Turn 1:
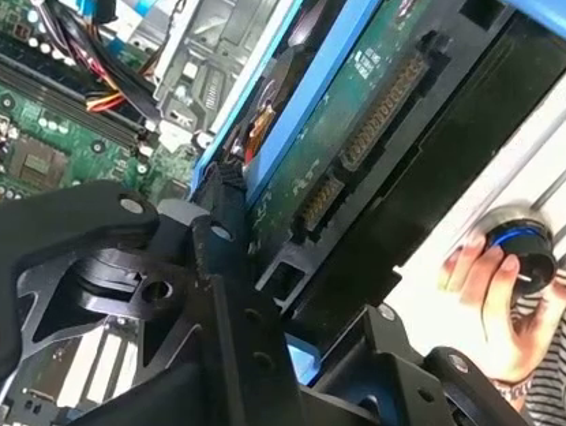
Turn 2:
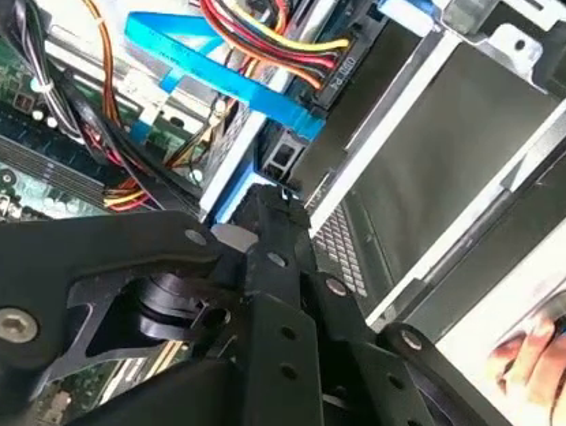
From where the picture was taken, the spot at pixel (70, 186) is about 33.8 centimeters away.
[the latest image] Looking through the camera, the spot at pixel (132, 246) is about 9.8 centimeters away.
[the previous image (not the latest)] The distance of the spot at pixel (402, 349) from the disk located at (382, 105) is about 5.1 centimeters.
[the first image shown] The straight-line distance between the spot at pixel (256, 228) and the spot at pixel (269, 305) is 5.0 centimeters.
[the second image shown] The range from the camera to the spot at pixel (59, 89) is 25.6 centimeters.
